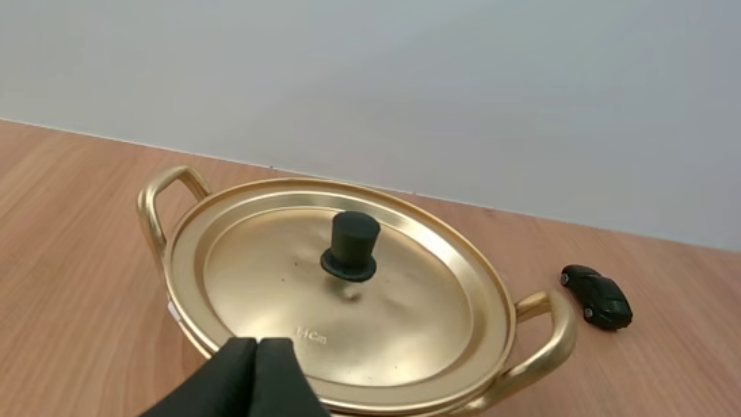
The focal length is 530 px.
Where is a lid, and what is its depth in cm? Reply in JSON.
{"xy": [403, 340], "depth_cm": 22.7}
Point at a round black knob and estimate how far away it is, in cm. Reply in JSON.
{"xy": [348, 259], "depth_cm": 24.6}
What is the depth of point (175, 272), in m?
0.237
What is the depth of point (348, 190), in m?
0.322
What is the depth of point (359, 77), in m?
0.446
